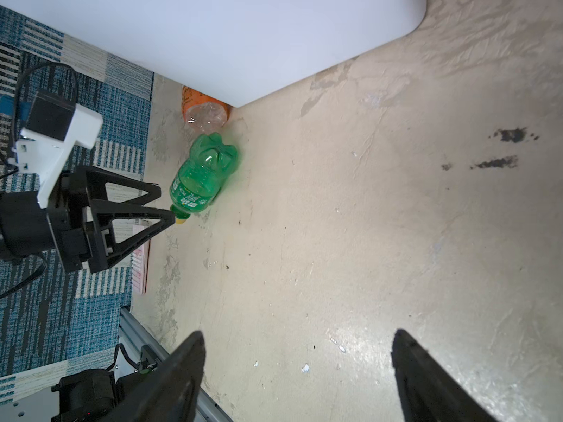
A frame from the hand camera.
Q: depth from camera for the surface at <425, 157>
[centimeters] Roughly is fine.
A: 18
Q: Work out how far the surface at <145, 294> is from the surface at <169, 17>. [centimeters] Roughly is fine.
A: 55
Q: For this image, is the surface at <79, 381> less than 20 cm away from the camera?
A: no
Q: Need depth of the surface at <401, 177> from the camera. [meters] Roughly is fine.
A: 0.19
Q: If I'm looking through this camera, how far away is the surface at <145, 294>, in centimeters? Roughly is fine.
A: 58
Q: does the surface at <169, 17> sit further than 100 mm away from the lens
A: yes
